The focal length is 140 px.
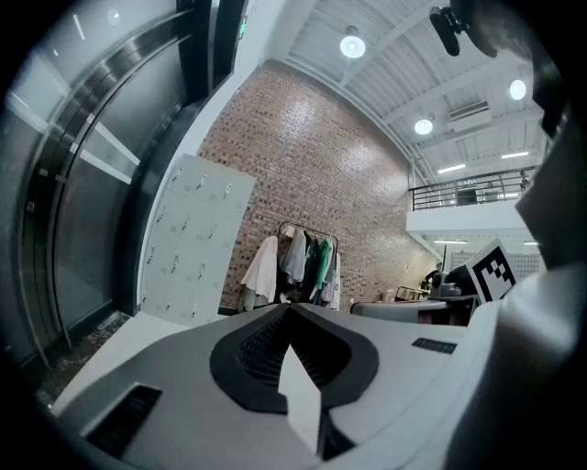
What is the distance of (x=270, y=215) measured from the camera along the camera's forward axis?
6.613 feet

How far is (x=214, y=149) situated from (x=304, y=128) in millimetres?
1692

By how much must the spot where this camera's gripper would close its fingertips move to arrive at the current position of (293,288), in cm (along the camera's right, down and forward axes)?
(1.4, 81.9, 195.6)

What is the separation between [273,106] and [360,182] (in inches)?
95.42

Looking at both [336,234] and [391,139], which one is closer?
[336,234]

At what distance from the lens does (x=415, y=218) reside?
145.24 inches

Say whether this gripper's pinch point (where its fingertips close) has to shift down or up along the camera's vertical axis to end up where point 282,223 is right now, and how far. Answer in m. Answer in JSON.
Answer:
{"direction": "up", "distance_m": 0.187}

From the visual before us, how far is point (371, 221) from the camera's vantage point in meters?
2.983

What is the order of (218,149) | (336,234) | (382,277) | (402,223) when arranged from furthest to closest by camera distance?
(402,223) → (382,277) → (336,234) → (218,149)

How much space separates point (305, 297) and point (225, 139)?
2.795 metres

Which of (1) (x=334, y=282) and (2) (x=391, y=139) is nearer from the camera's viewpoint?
(1) (x=334, y=282)

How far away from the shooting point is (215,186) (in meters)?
1.338

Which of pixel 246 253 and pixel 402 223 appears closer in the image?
pixel 246 253

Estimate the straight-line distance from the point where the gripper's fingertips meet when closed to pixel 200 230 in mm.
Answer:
1507

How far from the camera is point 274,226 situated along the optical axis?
204.2 cm

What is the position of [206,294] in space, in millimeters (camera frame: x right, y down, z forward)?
(-921, 661, 1279)

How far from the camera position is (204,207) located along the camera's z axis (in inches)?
50.69

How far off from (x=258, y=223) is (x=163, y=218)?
1172mm

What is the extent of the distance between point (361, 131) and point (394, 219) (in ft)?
8.780

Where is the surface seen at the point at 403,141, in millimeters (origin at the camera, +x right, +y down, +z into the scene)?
(4375, -3608, 4015)

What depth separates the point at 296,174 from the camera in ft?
7.245

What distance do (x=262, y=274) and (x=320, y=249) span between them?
0.944 metres

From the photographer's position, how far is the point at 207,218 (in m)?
1.304

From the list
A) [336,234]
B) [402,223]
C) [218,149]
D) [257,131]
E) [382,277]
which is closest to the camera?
[218,149]

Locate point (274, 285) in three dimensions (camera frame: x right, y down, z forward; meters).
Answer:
(-0.215, 0.641, 1.596)

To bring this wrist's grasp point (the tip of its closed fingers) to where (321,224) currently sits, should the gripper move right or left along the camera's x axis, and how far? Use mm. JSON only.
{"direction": "right", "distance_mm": 497}

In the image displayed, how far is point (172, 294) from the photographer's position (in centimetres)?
112.2
